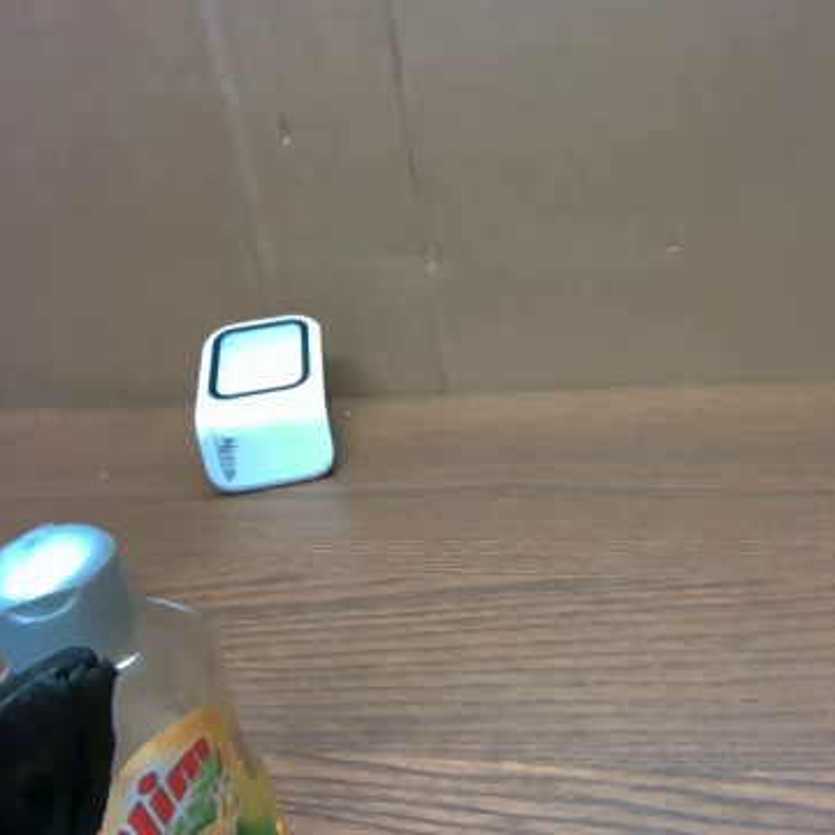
(1) what's the side-to-side gap from the fingers to the bottle cap
Solution: For the bottle cap: 112 mm to the left.
(2) Please tell me the depth of the bottle cap as seen from the camera.
Solution: 181 mm from the camera.
